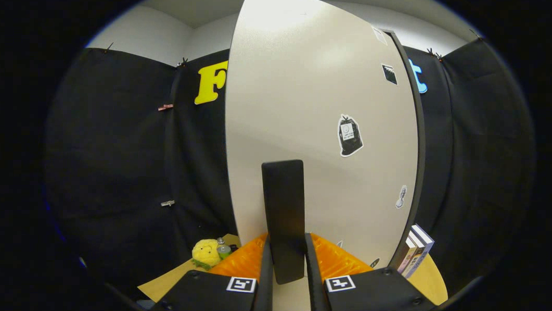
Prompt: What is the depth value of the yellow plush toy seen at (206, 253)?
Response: 0.53 m.

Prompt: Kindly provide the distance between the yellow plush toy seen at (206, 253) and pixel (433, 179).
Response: 1.27 m.

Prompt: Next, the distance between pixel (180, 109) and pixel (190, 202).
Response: 0.68 m.

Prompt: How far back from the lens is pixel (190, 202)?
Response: 0.94 m.

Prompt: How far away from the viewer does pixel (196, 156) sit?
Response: 0.91 m.

